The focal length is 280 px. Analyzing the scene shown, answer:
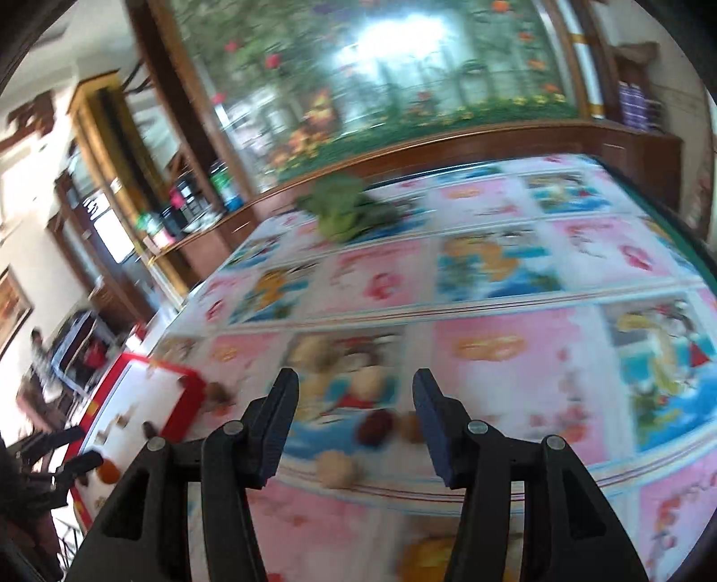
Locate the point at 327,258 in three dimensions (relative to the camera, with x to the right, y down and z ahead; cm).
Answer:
(-4.0, -6.3, 39.2)

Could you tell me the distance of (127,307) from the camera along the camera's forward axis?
2.747 metres

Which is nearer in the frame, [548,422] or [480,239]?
[548,422]

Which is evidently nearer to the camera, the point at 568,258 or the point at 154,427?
the point at 568,258

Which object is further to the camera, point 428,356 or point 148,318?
point 148,318

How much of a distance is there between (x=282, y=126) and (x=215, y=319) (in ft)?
3.874

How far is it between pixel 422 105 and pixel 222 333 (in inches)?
47.31

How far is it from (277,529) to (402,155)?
123.7 centimetres

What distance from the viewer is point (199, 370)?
0.305 meters

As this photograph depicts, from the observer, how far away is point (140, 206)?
60.37 inches

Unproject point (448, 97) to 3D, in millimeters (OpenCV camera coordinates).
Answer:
(407, -900, 912)

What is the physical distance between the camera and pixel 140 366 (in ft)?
1.144

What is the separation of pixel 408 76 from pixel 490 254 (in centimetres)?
113.3

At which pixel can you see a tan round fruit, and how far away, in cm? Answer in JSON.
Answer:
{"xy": [336, 468], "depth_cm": 14.2}

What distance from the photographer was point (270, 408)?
0.086 m

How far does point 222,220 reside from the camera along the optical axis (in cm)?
136.2

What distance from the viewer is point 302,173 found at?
4.179 feet

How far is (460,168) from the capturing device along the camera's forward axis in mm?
453

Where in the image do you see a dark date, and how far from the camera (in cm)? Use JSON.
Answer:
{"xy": [375, 428], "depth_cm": 16.1}
